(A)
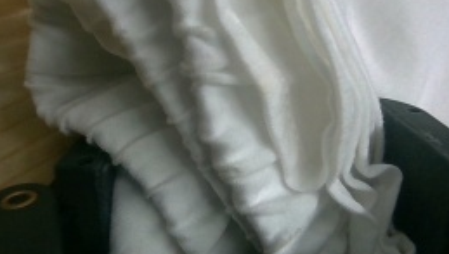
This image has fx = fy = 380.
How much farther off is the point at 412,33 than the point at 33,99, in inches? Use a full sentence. The camera's distance to the point at 412,33 is greater than its distance to the point at 33,99 by 1.3 inches.
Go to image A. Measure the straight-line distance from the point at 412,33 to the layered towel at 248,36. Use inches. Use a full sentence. The 3D distance between the point at 412,33 and the layered towel at 248,36 comes to 2.8 inches.
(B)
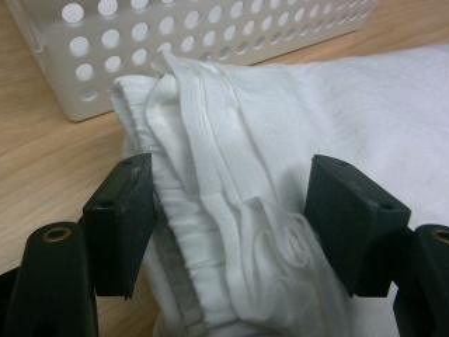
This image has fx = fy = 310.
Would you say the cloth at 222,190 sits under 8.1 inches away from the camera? Yep
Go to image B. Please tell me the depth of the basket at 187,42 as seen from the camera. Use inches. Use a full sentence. From the lens, the basket at 187,42 is about 6.7 inches away.
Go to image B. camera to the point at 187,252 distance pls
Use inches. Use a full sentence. The distance from the camera to the point at 187,252 comes out to 3.5 inches.
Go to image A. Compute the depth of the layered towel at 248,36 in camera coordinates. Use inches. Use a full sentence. The layered towel at 248,36 is at a depth of 2.7 inches.
